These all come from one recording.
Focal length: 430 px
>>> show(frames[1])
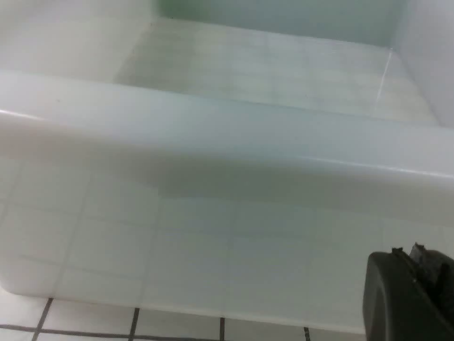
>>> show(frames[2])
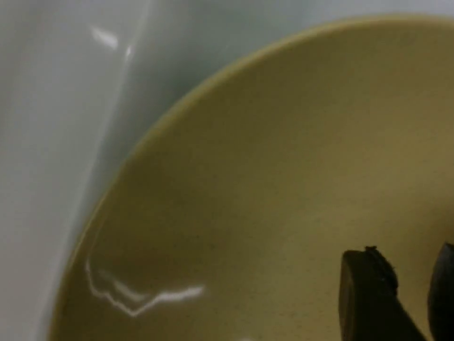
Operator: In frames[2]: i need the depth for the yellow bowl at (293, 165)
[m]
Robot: 0.171 m
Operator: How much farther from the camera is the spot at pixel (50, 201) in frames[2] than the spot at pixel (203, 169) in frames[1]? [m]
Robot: 0.062 m
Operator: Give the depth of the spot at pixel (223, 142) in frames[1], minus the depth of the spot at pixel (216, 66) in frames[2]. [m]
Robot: -0.071 m
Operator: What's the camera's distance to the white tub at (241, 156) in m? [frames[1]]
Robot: 0.124 m
